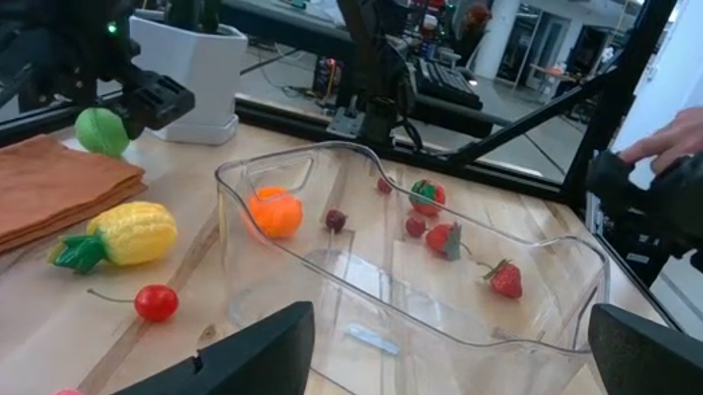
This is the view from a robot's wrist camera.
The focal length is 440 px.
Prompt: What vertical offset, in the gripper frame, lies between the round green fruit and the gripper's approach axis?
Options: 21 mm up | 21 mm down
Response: 21 mm up

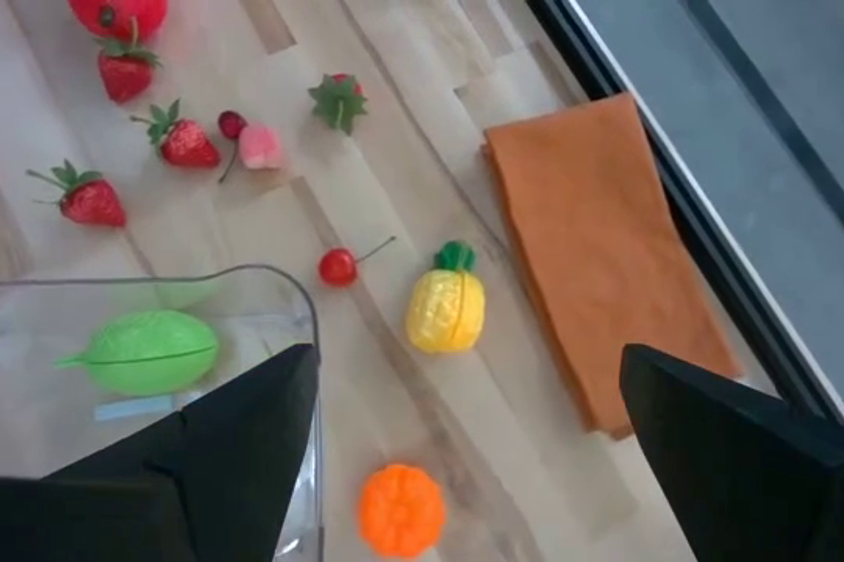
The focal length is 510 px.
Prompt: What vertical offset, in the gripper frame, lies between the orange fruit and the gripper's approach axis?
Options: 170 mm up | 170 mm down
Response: 170 mm down

